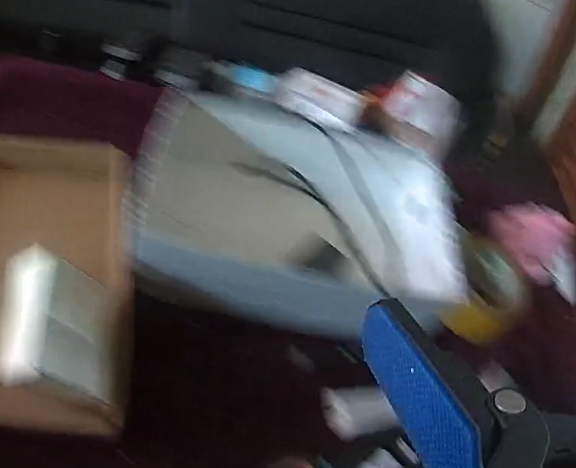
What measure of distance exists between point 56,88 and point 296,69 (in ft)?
2.96

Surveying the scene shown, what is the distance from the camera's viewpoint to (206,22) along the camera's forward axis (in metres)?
1.26

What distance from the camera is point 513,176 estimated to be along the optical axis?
3.963ft

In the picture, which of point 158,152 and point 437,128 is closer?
point 158,152

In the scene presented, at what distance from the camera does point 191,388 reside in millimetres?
369

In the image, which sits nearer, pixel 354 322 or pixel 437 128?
pixel 354 322

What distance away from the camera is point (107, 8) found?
1212 millimetres

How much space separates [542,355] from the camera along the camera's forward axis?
0.50 m

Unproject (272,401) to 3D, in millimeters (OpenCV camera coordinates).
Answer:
(-7, 143, 385)

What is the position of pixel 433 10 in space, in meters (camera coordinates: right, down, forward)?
(0.495, -0.666, 1.319)

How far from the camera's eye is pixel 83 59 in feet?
4.07

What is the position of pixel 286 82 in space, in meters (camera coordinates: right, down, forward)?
(0.006, -0.408, 1.237)

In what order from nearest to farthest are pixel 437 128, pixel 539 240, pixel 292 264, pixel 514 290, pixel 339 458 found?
pixel 339 458 < pixel 292 264 < pixel 514 290 < pixel 539 240 < pixel 437 128

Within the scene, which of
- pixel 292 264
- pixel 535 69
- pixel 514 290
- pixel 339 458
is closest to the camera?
pixel 339 458

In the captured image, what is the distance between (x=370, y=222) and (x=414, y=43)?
104.4 centimetres

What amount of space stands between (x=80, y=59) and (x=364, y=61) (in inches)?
34.15

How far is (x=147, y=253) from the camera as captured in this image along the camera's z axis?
0.36 metres

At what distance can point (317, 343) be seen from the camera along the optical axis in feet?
1.43

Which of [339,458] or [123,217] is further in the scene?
[123,217]

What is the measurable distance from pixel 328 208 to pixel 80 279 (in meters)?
0.30

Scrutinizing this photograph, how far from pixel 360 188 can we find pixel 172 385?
0.992ft

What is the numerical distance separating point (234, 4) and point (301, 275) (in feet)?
3.71

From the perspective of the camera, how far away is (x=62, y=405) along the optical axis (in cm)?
28.9
